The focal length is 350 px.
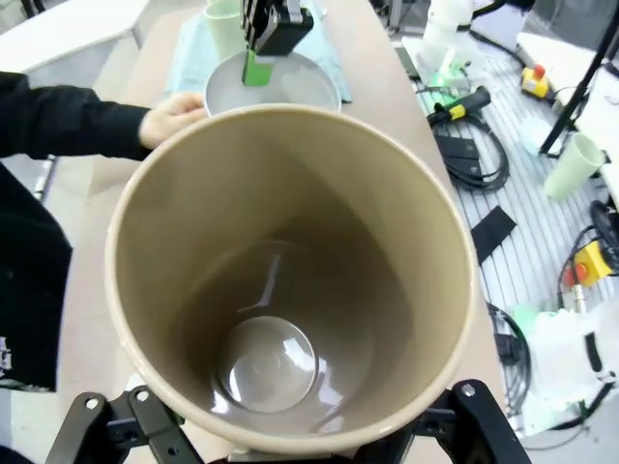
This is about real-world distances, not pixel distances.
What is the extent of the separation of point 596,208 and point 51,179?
7.982 feet

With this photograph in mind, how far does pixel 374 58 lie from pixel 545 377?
0.68 meters

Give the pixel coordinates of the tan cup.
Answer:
[291, 280]

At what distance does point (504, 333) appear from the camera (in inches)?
20.29

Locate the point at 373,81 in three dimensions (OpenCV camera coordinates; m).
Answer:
(0.138, -0.303, 0.620)

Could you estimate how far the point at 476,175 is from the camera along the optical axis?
0.67 meters

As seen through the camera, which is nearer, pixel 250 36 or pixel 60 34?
pixel 250 36

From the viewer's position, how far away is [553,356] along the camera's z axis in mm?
418

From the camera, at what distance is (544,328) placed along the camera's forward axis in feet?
1.57

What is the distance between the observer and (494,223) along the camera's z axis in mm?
621

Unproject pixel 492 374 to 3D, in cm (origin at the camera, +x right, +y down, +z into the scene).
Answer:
(24.2, 17.2, 37.8)

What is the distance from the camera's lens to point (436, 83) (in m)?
0.82

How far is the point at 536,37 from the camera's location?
88.3 centimetres

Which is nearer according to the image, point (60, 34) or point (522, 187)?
point (522, 187)

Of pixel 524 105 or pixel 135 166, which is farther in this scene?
pixel 524 105

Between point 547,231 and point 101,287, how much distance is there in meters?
0.84

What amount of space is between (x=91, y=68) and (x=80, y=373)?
101.89 inches

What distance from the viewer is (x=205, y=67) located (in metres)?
0.64
